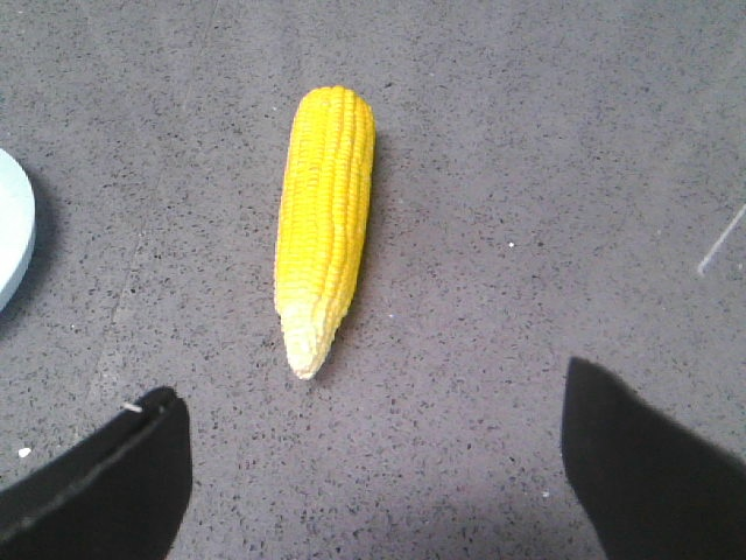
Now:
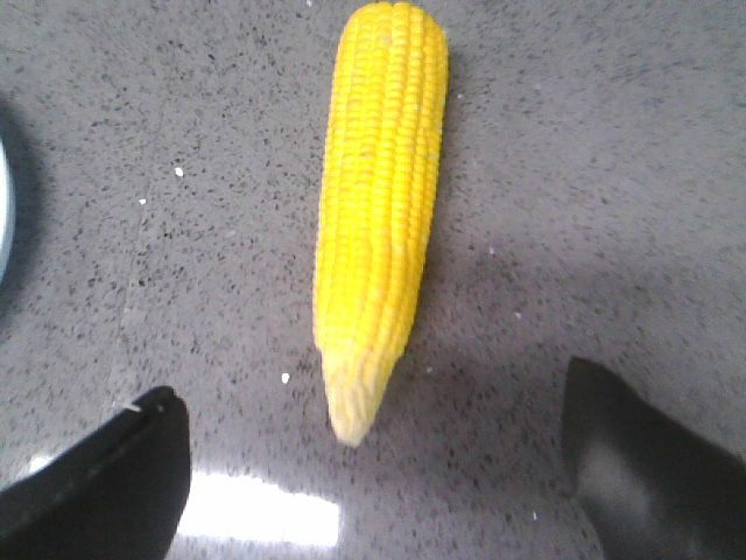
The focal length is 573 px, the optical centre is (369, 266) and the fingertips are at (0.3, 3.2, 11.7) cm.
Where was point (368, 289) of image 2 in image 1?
[316, 253]
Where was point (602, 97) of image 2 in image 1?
[492, 157]
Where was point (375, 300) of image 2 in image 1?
[322, 261]
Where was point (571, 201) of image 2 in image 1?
[476, 222]
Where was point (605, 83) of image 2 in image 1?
[494, 149]
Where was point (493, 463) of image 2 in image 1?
[429, 407]
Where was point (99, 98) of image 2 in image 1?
[110, 170]
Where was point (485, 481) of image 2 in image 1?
[423, 422]
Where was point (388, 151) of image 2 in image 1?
[329, 167]
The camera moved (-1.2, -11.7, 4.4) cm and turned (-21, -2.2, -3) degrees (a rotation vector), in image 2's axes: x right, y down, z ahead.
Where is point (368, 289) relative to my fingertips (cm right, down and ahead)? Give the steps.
In image 1: (316, 253)
Lens distortion: small
Without the rotation = (316, 253) rotated by (21, 2.2, 3) degrees = (342, 29)
Shift in y = 29 - 289 = -260 px
Pixels from centre = 29 - 266 = -237 px
Depth = (focal length · move down - pixels from centre · move ahead) / shift = (573 · (-11.7) - (-237) · 4.4) / (-260) = (-6704.1 - (-1042.8)) / (-260) = -5661.3 / (-260) = 21.8 cm
Right of the camera = (x - centre x) · depth / focal length = (368 - 369) · 21.8 / 573 = 0.0 cm
Down from the camera = (y - centre y) · depth / focal length = (289 - 266) · 21.8 / 573 = 0.9 cm
From the fingertips = (right, down, depth) - fingertips = (0.0, 0.9, 21.8) - (0.3, 3.2, 11.7) = (-0.3, -2.3, 10.1) cm
Would closing now pinch that exact spot? no
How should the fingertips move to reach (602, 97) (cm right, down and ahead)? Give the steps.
In image 1: (492, 157)
Lens distortion: small
Without the rotation = (492, 157) rotated by (21, 2.2, 3) degrees = (549, -82)
Shift in y = -82 - 97 = -179 px
Pixels from centre = -82 - 266 = -348 px
Depth = (focal length · move down - pixels from centre · move ahead) / shift = (573 · (-11.7) - (-348) · 4.4) / (-179) = (-6704.1 - (-1531.2)) / (-179) = -5172.9 / (-179) = 28.9 cm
Right of the camera ≈ 11.6 cm
Down from the camera ≈ -8.4 cm
From the fingertips = (right, down, depth) - fingertips = (11.6, -8.4, 28.9) - (0.3, 3.2, 11.7) = (11.3, -11.6, 17.2) cm
Would closing now pinch that exact spot? no
